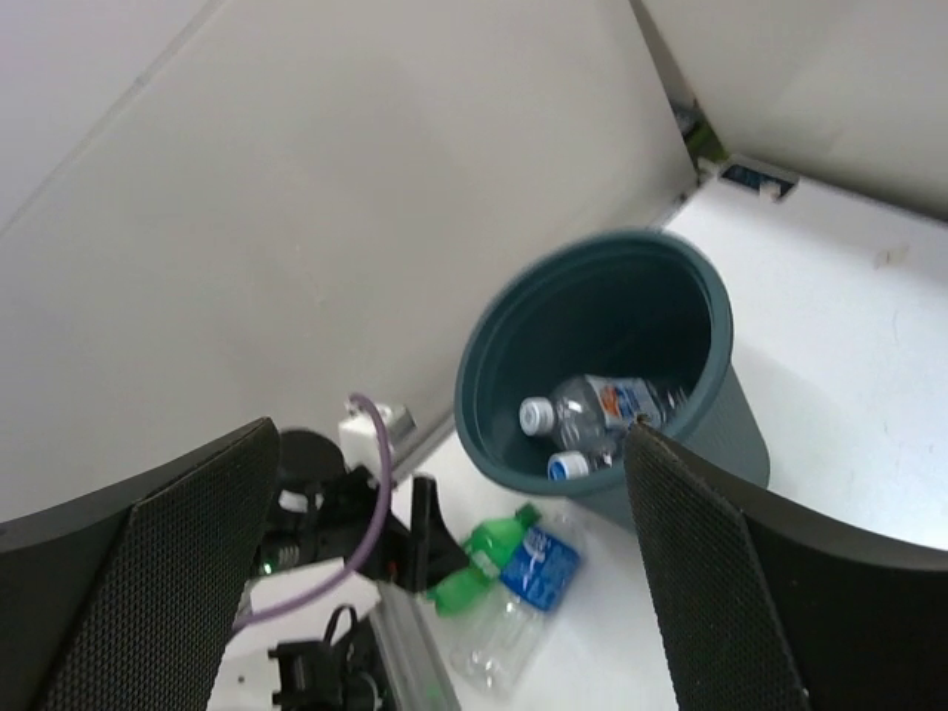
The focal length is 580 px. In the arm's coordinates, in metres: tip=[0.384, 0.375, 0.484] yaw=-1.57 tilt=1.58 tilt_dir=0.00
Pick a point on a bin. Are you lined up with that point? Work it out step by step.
Bin: at (627, 302)
Spot straight below the gripper: (818, 707)
Offset right in the picture ≈ -0.026 m
Offset up in the picture ≈ 0.303 m
Picture right, in the arm's axes = (cos(yaw), sin(yaw)) = (cos(-1.57), sin(-1.57)) = (0.001, -1.000)
Picture up, in the arm's axes = (-sin(yaw), cos(yaw)) = (1.000, 0.001)
Move = offset right × picture right + offset up × picture up = -0.026 × (0.001, -1.000) + 0.303 × (1.000, 0.001) = (0.303, 0.026) m
Goal = tip + move = (0.384, 0.375) + (0.303, 0.026) = (0.687, 0.401) m
Length of the move = √(0.303² + 0.026²) = 0.304 m
Lined up (within 0.02 m)? 0.304 ≥ 0.02, so no
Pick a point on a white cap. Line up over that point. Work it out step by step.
White cap: at (538, 418)
Spot straight below the gripper: (818, 707)
Offset right in the picture ≈ -0.122 m
Offset up in the picture ≈ 0.208 m
Picture right, in the arm's axes = (cos(yaw), sin(yaw)) = (cos(-1.57), sin(-1.57)) = (0.001, -1.000)
Picture up, in the arm's axes = (-sin(yaw), cos(yaw)) = (1.000, 0.001)
Move = offset right × picture right + offset up × picture up = -0.122 × (0.001, -1.000) + 0.208 × (1.000, 0.001) = (0.208, 0.122) m
Goal = tip + move = (0.384, 0.375) + (0.208, 0.122) = (0.592, 0.497) m
Length of the move = √(0.208² + 0.122²) = 0.241 m
Lined up before the move (within 0.02 m)? 0.241 ≥ 0.02, so no
